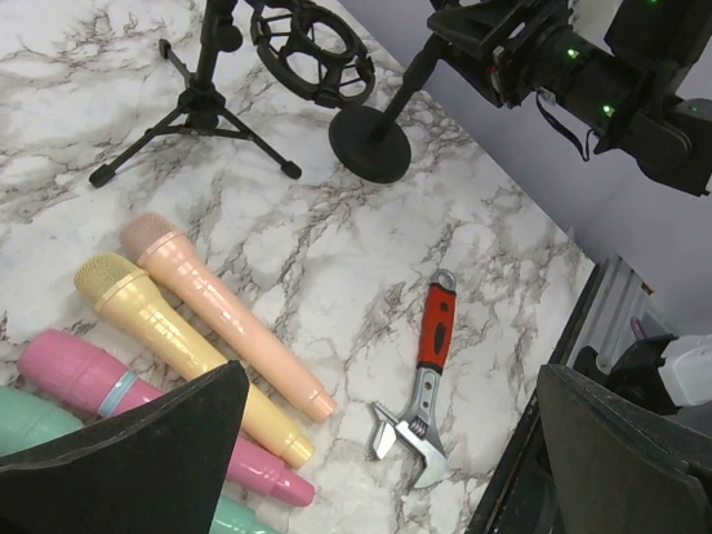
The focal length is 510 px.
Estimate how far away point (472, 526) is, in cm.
50.8
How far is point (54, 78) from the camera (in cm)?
46.7
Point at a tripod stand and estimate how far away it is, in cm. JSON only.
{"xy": [201, 102], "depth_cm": 46.3}
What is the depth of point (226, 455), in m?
0.135
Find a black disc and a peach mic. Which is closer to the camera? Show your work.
Black disc: at (377, 160), depth ≈ 61.8 cm
Peach mic: at (159, 245), depth ≈ 40.9 cm
Comparison: 40.9 < 61.8
Answer: peach mic
